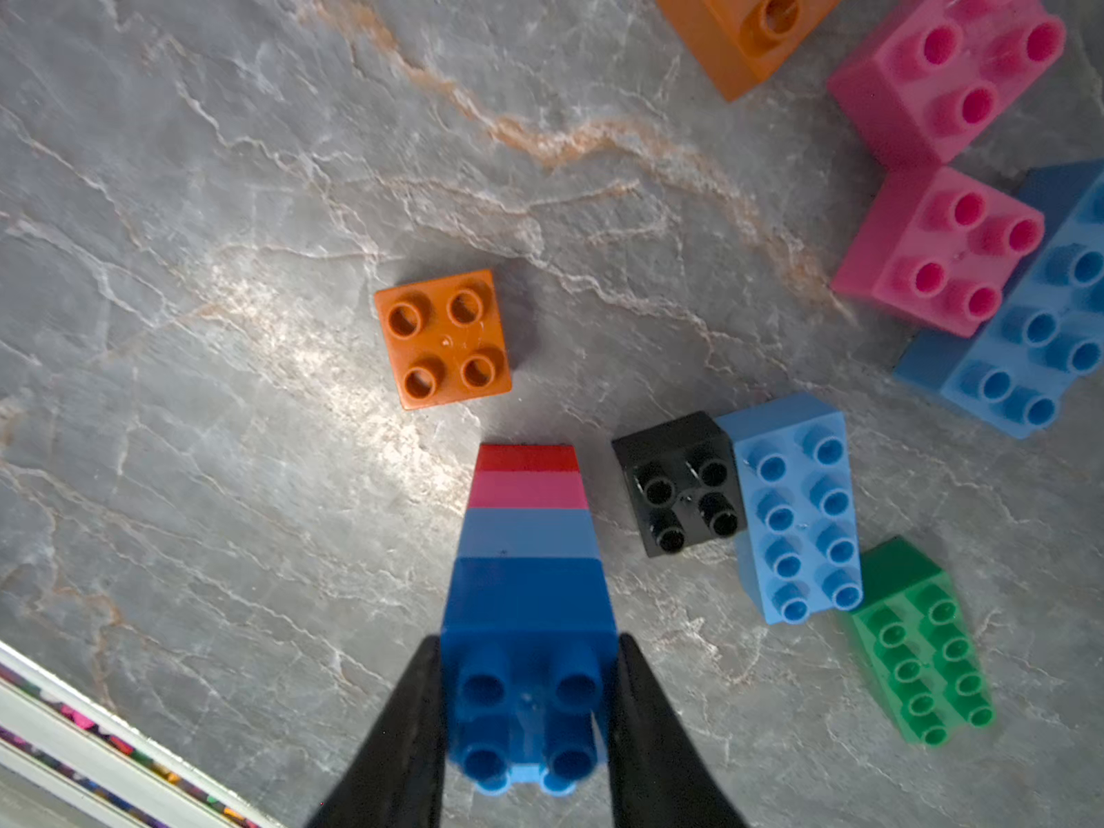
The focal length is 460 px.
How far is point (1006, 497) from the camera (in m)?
0.161
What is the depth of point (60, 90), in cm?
12.4
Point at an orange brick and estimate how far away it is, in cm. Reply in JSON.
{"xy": [443, 336], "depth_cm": 12.3}
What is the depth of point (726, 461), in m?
0.131
